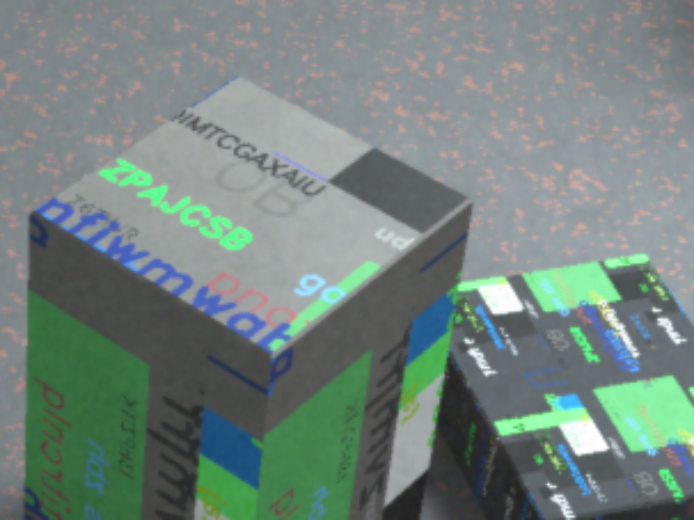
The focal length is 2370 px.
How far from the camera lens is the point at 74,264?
1.637 ft

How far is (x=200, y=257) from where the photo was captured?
0.494 metres

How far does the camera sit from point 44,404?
0.531 m

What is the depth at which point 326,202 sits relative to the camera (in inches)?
20.15

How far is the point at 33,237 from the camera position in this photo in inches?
19.82

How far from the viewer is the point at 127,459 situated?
52.1cm

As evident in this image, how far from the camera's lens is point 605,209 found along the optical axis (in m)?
0.713
